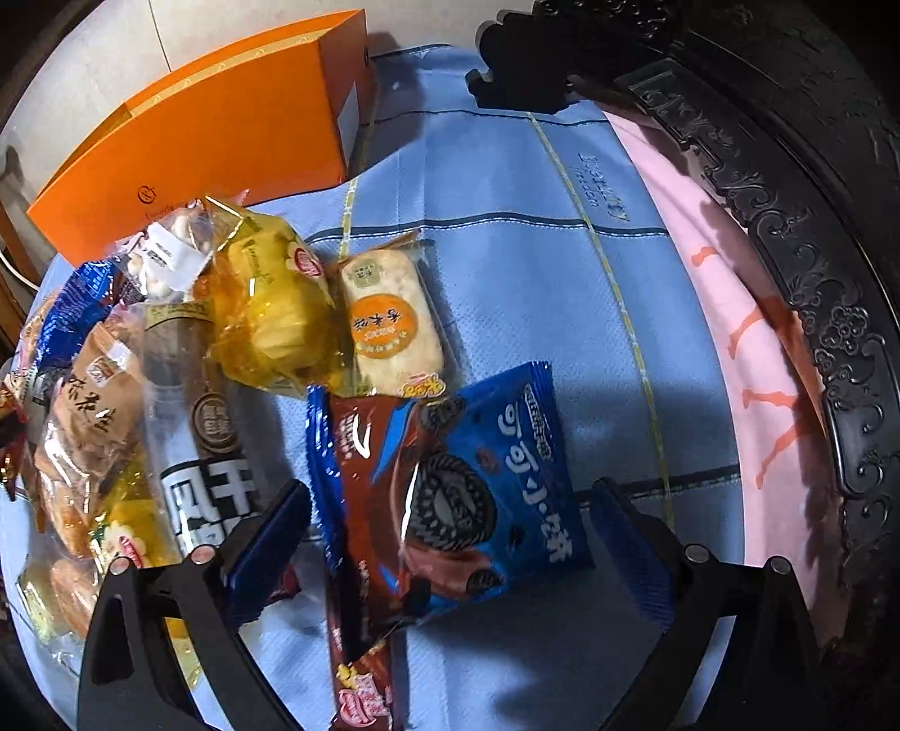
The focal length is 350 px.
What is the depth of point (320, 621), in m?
0.116
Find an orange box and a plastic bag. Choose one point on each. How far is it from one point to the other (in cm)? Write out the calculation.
Orange box: pixel (260, 115), depth ~ 13.8 cm
Plastic bag: pixel (404, 356), depth ~ 13.9 cm
Offset in the image plane ~ 18.0 cm
Depth offset = 13.9 - 13.8 = 0.1 cm
Straight-line distance = sqrt(offset in the image plane**2 + depth offset**2) = sqrt(18.0**2 + 0.1**2) = 18.0 cm
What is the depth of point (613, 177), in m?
0.224
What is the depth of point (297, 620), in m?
0.115
